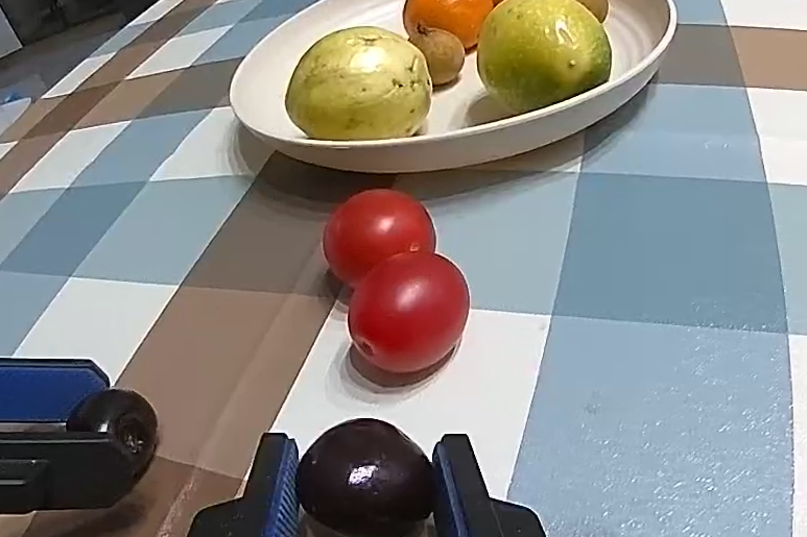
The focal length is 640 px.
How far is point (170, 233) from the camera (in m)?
0.254
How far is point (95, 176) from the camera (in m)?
0.319
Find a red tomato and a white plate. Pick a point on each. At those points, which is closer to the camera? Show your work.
Red tomato: pixel (410, 308), depth ≈ 15.3 cm
White plate: pixel (445, 139), depth ≈ 19.3 cm
Depths: 15.3 < 19.3
Closer to the camera: red tomato
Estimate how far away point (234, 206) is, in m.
0.252
